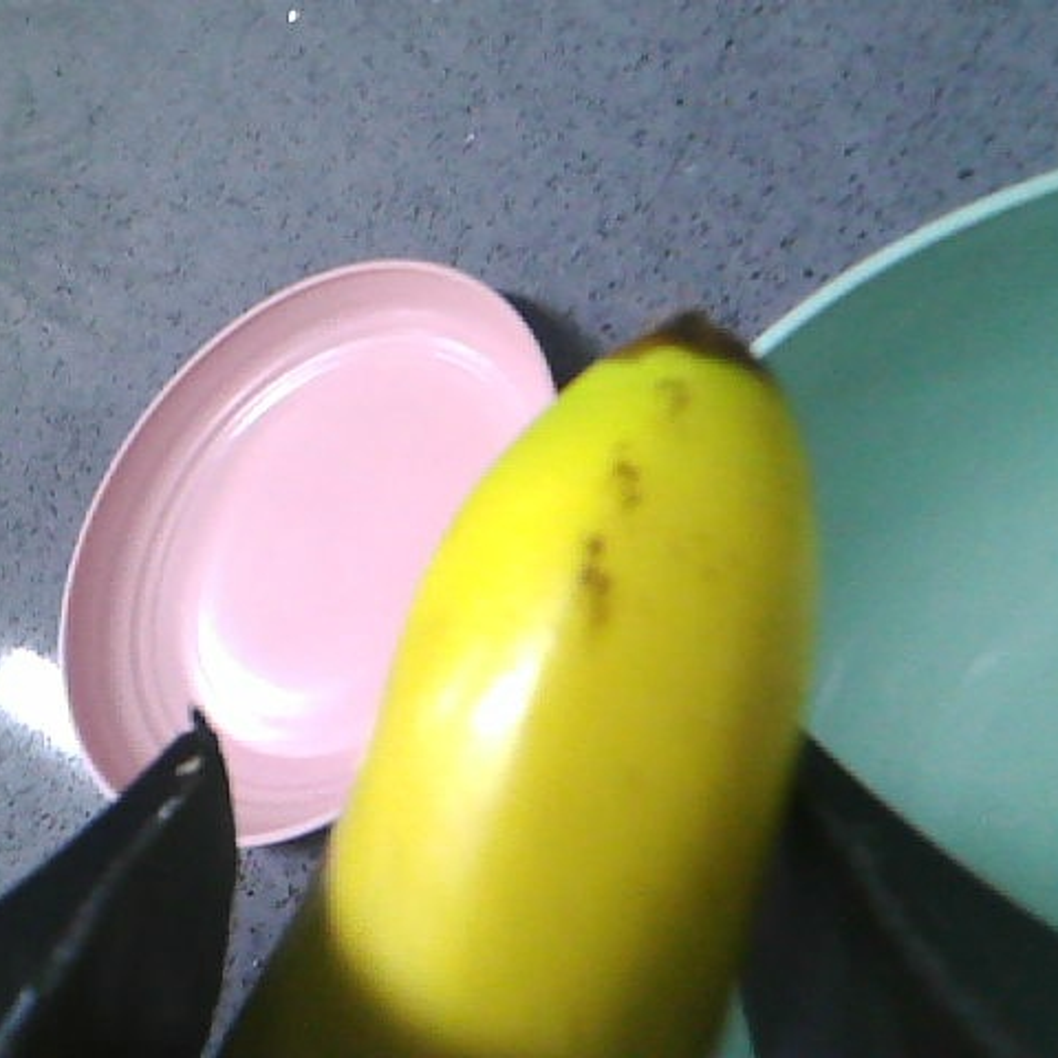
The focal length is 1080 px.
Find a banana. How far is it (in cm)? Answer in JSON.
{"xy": [549, 847], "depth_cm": 8.0}
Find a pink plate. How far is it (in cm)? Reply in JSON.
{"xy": [272, 512], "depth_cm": 37.9}
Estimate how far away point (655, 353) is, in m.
0.097
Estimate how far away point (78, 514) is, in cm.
44.9
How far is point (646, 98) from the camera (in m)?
0.374
